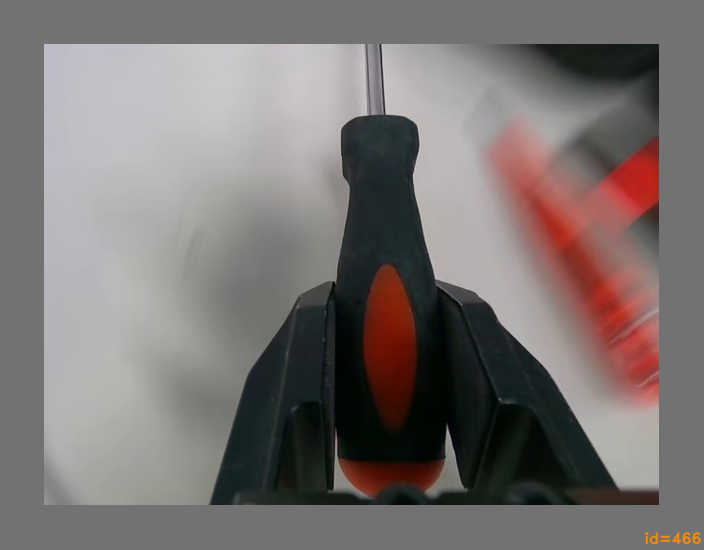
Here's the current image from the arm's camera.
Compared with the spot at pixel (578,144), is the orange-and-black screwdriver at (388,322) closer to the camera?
yes
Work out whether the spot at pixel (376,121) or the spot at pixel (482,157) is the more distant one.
The spot at pixel (482,157), it's more distant.
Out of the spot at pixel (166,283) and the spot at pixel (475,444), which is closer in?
The spot at pixel (475,444).
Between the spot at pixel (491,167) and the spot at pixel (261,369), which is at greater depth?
The spot at pixel (491,167), it's more distant.
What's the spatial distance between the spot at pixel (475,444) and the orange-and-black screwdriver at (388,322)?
Close to 2.7 cm.
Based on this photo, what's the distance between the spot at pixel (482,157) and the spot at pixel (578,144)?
Best guess: 4.1 cm.
